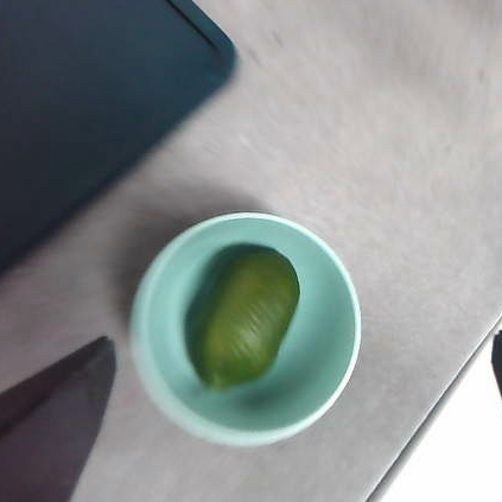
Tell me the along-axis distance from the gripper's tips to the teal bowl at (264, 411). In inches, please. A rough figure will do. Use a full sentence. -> Along where the gripper points, the separation between its tips and the teal bowl is 5 inches.
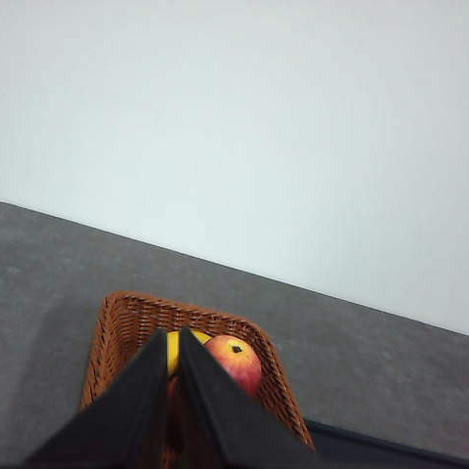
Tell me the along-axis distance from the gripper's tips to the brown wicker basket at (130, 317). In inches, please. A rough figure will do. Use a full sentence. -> Along where the gripper points, the separation between its tips and the brown wicker basket is 13 inches.
